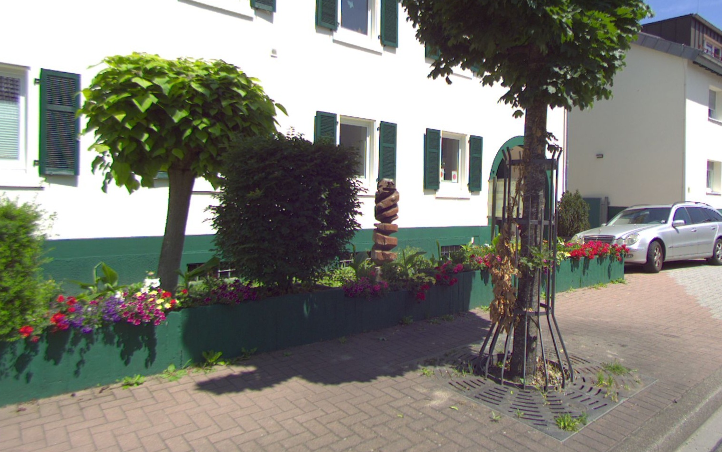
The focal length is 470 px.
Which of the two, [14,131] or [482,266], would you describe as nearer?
[482,266]

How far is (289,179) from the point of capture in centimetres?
409

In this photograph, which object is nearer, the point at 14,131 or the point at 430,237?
the point at 14,131

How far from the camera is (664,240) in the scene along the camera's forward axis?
965 cm

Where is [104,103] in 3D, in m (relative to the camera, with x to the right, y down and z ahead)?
(-2.65, -1.22, 5.00)

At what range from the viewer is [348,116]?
10.7m

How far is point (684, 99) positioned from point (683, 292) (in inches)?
474

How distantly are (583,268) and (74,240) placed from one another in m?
8.07

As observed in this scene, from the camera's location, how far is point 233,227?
3977mm

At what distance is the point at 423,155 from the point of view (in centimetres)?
1208

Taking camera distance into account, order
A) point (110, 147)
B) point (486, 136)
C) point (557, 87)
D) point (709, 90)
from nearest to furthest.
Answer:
point (557, 87), point (110, 147), point (486, 136), point (709, 90)

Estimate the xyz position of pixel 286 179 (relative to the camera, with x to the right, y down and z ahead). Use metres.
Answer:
(-0.62, -0.38, 4.00)

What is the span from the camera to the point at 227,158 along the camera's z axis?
13.6 ft

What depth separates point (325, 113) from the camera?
10.2m

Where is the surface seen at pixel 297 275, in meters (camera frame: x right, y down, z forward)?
(-1.11, 0.83, 8.43)

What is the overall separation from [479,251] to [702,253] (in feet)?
24.5

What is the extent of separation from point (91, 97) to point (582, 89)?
485cm

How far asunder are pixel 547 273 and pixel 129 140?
5.70 metres

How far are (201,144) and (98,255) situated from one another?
3.73 m

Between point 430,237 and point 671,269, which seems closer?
point 671,269

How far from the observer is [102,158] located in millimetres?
5392

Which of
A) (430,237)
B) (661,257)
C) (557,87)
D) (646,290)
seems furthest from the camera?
(430,237)

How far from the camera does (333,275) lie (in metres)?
8.51
